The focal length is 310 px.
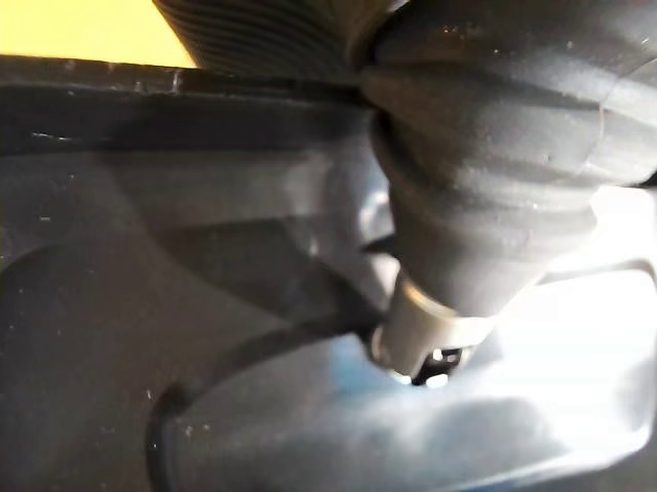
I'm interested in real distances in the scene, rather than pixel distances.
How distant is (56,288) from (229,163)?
0.222 feet

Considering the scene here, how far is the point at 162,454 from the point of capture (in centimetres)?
9.9

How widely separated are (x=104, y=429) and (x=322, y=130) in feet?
0.380

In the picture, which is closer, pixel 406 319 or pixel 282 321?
pixel 406 319

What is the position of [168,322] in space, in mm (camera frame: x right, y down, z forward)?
(-57, 23, 106)

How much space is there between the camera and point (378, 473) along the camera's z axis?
0.113m

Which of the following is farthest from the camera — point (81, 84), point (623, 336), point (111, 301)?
point (623, 336)

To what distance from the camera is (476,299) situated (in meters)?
0.067

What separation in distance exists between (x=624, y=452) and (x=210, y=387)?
19.0 centimetres

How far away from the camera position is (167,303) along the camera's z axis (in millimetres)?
107

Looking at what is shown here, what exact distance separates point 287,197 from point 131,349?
73mm

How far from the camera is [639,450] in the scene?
14.6 cm

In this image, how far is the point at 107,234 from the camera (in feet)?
0.341

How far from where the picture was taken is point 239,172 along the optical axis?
111mm

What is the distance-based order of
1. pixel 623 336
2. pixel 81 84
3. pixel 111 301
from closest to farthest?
pixel 81 84 < pixel 111 301 < pixel 623 336

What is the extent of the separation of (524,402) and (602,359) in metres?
0.042

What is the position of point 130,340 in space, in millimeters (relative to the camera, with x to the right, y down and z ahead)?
(-68, 28, 102)

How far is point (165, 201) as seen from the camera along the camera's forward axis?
0.107 meters

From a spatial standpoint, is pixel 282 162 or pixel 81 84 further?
pixel 282 162

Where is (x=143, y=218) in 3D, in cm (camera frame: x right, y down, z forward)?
(-6.6, -1.3, 10.6)

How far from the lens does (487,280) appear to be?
6.4 cm

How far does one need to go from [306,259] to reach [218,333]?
0.040m
